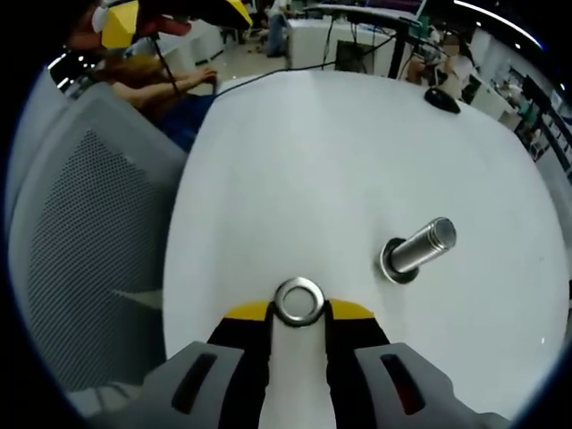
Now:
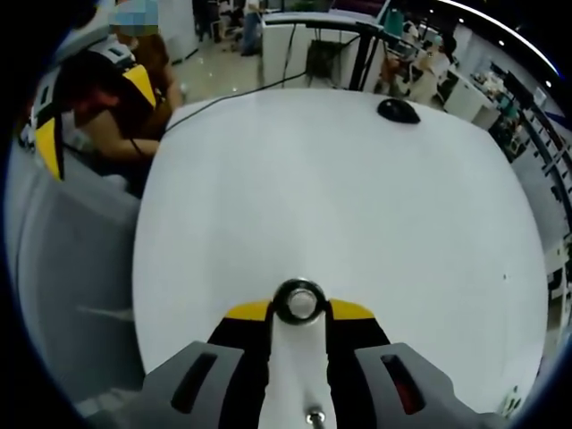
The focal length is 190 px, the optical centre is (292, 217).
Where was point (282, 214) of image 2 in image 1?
[365, 168]
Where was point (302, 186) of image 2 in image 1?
[378, 147]
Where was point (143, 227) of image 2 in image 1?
[190, 179]
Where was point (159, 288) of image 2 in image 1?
[207, 247]
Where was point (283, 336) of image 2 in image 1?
[380, 302]
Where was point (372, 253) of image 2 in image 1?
[450, 214]
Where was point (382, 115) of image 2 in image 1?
[427, 102]
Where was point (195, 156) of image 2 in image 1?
[256, 115]
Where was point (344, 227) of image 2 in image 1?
[423, 187]
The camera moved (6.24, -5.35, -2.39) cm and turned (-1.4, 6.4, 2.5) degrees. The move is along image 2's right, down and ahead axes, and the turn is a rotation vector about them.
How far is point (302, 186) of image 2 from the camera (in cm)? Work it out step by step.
Match in image 1: (378, 147)
Lens distortion: too large to triangulate
Estimated depth ≈ 22.6 cm
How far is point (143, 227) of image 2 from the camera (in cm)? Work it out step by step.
Match in image 1: (190, 179)
Lens distortion: too large to triangulate
Estimated depth ≈ 19.2 cm
